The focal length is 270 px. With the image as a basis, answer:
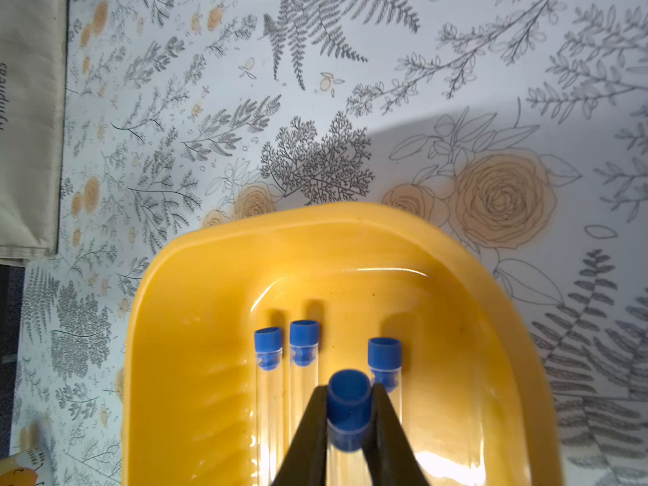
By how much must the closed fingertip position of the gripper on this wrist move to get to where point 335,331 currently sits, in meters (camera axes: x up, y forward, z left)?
(0.008, 0.050, 0.001)

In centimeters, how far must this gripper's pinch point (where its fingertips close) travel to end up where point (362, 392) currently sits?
1.3

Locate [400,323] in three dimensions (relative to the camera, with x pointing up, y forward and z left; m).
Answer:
(-0.036, 0.126, -0.037)

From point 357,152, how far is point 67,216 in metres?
0.401

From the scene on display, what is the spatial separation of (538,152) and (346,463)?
0.159 meters

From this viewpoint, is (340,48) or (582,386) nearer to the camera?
(582,386)

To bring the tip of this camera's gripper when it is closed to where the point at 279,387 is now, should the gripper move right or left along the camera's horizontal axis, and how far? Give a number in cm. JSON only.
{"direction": "left", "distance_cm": 3.3}

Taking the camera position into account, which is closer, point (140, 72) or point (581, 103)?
point (581, 103)

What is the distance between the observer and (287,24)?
0.611 ft

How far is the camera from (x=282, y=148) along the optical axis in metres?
0.181

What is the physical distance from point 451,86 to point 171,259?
0.147 metres

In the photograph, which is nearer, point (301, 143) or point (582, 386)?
point (582, 386)

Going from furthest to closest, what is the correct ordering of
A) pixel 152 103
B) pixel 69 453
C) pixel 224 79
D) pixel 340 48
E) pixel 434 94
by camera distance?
pixel 69 453 > pixel 152 103 > pixel 224 79 > pixel 340 48 > pixel 434 94

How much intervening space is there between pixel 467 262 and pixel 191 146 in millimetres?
239

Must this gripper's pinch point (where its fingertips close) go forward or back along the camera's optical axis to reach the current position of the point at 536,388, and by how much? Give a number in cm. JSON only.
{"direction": "back", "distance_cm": 4.4}

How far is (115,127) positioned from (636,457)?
0.440 m

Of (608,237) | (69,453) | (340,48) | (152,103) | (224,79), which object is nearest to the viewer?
(608,237)

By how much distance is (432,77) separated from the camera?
0.429ft

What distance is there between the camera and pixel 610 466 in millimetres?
87

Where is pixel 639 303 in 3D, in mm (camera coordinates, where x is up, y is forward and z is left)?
(-20, 86, -111)

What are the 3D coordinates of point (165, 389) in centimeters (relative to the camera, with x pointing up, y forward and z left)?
(-6.7, 14.0, 7.7)

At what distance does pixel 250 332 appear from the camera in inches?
6.79

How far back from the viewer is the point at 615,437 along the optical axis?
87 millimetres

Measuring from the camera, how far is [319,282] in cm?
15.1

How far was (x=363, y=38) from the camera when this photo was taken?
0.154 meters

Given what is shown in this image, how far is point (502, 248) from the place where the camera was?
0.360 feet

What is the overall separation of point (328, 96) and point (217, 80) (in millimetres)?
111
